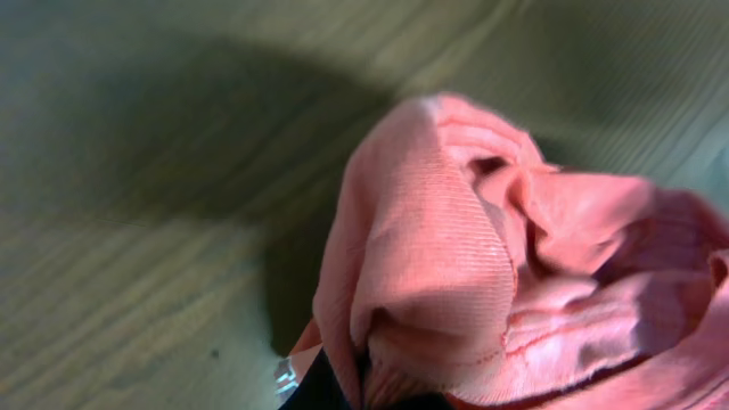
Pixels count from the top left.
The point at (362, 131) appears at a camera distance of 23 centimetres.
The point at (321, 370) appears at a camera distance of 7 centimetres.
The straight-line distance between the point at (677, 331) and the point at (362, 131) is 20 centimetres.
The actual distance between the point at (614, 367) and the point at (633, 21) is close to 25 centimetres.
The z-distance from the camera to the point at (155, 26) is 22 centimetres.
